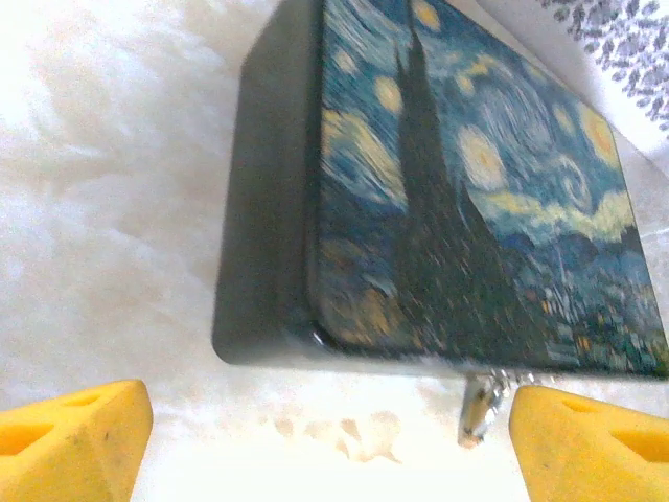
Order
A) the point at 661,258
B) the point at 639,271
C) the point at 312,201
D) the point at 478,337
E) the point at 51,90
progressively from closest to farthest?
the point at 312,201 → the point at 478,337 → the point at 51,90 → the point at 639,271 → the point at 661,258

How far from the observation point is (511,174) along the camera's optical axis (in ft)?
0.63

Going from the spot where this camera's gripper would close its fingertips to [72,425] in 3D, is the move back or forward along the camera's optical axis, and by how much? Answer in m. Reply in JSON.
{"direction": "back", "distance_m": 0.024}

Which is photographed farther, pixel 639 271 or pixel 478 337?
pixel 639 271

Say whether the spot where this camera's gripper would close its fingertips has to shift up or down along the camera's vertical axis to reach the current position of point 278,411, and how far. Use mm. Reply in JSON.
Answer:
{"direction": "down", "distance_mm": 38}

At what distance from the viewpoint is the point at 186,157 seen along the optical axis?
0.20 m

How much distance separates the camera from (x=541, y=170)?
20.9 centimetres

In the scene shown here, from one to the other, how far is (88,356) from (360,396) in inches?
5.04

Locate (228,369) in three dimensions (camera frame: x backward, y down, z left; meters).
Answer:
(-0.181, 0.051, 0.044)

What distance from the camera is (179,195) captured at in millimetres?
191

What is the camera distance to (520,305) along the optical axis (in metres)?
0.17

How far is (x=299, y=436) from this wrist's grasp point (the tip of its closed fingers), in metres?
0.11

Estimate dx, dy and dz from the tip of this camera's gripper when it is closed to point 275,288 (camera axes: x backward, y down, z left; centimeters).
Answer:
(-3.4, -2.4, 1.7)

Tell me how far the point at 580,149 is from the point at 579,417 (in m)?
0.22

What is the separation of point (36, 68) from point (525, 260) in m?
0.22

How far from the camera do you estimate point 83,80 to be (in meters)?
0.18

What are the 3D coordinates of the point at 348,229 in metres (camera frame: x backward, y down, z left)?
(-0.127, -0.008, -0.006)

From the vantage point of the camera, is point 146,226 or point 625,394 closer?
point 146,226

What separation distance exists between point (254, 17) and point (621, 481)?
0.27 m

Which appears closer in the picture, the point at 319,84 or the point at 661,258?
the point at 319,84

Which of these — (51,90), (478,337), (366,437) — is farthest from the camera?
(366,437)

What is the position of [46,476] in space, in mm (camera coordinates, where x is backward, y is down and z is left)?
(-61, 33, 42)

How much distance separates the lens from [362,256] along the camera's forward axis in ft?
0.42

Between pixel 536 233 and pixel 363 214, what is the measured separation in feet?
0.33

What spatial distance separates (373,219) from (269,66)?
0.307 ft

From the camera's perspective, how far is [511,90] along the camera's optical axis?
21.5 centimetres

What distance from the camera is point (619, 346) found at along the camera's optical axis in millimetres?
203
